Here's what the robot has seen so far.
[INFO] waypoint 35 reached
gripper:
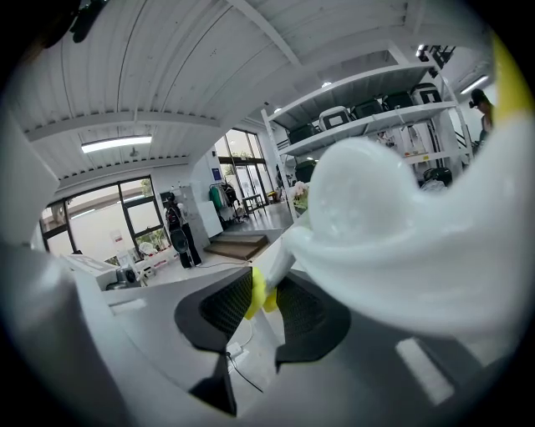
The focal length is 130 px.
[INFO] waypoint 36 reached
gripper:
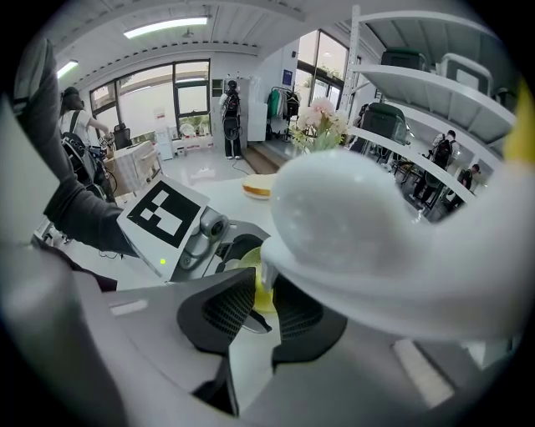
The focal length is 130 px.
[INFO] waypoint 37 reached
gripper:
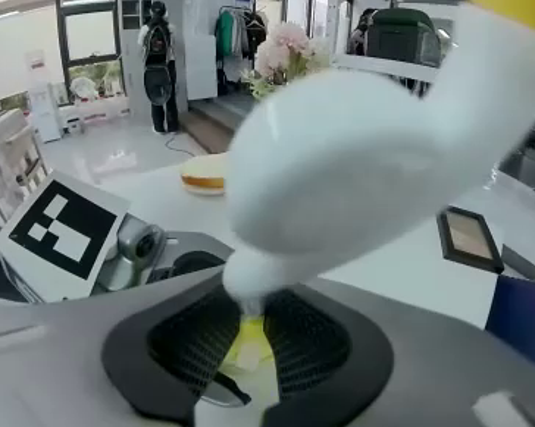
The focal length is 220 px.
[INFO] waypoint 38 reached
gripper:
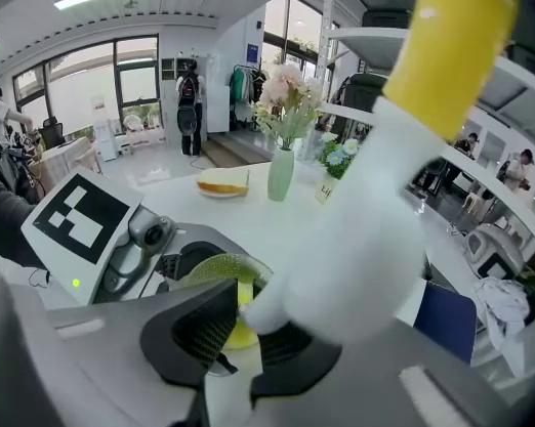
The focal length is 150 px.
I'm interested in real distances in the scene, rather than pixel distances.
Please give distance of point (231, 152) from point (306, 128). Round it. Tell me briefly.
2.4 m
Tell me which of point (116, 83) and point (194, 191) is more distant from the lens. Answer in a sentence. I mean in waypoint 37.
Point (116, 83) is more distant.
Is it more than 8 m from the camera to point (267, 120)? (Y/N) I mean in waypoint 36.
N
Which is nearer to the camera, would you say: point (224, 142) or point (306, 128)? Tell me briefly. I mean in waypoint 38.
Point (306, 128), I think.
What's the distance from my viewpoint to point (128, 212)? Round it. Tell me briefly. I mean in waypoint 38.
Maybe 0.1 m.
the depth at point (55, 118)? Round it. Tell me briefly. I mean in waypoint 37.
Close to 2.2 m.
